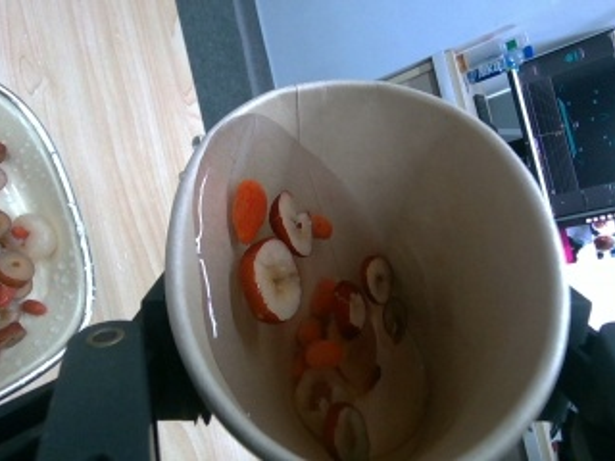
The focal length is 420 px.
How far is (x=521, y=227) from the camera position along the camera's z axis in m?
0.08

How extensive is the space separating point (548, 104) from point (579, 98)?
0.321 ft

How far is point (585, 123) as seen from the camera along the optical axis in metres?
1.50

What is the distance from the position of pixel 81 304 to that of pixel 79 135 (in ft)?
0.70

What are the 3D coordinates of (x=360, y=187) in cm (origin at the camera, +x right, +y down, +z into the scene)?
(1.5, -1.2, 11.9)

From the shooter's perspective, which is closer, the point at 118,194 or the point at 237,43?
the point at 118,194

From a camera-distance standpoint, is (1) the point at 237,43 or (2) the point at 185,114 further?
(1) the point at 237,43

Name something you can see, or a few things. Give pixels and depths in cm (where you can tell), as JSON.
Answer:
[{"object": "rounded square bowl", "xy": [70, 289], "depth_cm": 20.4}, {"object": "paper cup", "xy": [366, 269]}]

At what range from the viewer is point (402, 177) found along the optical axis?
111 mm

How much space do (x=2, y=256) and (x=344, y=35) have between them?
1.51 meters

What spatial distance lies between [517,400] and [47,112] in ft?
1.27

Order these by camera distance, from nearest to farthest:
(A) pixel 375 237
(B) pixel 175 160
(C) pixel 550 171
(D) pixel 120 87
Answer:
(A) pixel 375 237 < (D) pixel 120 87 < (B) pixel 175 160 < (C) pixel 550 171

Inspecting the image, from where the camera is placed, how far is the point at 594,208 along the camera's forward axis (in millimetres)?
1522

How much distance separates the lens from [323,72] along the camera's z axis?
155.7 centimetres

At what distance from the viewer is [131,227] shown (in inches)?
14.99

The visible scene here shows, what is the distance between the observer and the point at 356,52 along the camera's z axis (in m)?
1.48

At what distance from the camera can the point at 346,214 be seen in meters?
0.12

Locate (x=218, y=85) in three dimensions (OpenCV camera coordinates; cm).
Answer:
(-32.0, -52.1, 149.4)
